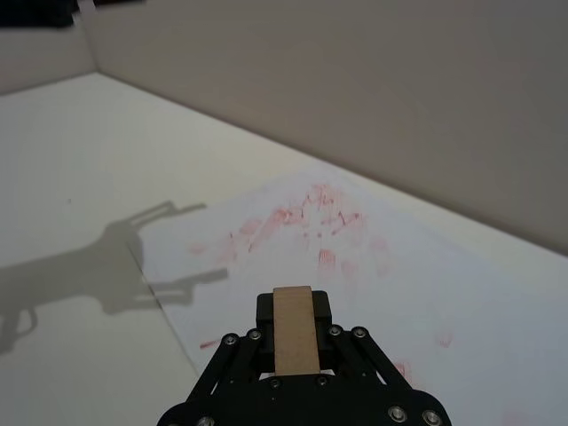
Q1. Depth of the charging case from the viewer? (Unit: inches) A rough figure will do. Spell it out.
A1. no charging case in view

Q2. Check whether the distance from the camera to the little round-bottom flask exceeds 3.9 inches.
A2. not visible

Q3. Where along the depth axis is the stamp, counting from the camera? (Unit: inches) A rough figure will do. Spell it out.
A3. six inches

